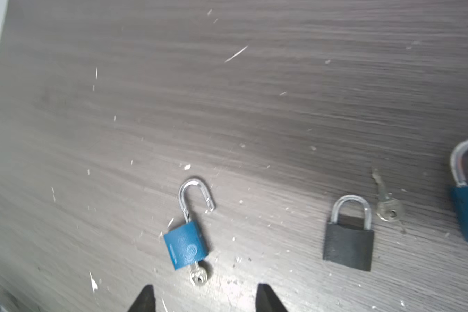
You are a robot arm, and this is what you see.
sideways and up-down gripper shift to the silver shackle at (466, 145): right: 0.178 m and up: 0.027 m
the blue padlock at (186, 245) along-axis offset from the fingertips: 0.105 m
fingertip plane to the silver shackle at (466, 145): 0.083 m
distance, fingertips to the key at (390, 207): 0.163 m
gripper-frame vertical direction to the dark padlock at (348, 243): down
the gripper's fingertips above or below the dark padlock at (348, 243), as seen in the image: below
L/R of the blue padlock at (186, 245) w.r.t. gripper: left
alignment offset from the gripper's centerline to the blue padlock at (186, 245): left: 0.018 m and down: 0.078 m
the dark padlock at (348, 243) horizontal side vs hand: right
